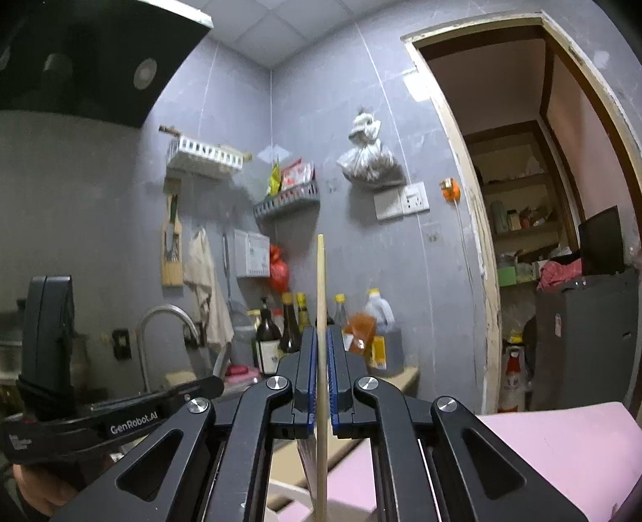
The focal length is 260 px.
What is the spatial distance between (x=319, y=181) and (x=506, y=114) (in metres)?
1.760

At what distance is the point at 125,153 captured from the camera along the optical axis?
21.92 inches

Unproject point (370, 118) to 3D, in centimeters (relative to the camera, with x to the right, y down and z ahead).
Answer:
(16.6, -47.6, 74.8)

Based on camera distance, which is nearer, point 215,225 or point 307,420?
point 307,420

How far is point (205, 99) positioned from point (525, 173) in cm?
211.2

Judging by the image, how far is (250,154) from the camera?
2.746ft

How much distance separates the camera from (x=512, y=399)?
1.066 metres

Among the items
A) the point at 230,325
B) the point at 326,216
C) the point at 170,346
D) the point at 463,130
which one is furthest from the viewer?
the point at 463,130

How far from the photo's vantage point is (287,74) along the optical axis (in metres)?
1.093

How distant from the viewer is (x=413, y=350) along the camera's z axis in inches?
26.76

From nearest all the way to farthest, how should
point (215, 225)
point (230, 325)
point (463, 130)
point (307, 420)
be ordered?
point (307, 420)
point (230, 325)
point (215, 225)
point (463, 130)

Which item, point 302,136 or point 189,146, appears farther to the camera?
point 302,136

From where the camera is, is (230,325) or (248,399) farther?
(230,325)

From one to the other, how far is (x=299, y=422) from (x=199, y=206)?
84.0 centimetres

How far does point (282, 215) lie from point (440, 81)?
158.7 centimetres

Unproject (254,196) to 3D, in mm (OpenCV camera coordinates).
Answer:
(-264, -258, 975)

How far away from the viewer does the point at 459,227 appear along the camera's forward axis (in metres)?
0.629

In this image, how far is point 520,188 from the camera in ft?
4.746

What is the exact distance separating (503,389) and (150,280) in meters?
1.846

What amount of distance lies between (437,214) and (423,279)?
19.0cm

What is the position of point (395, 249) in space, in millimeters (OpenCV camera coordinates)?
(221, -34, 736)

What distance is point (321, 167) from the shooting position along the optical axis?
3.012 ft

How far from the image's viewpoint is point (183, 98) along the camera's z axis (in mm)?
733
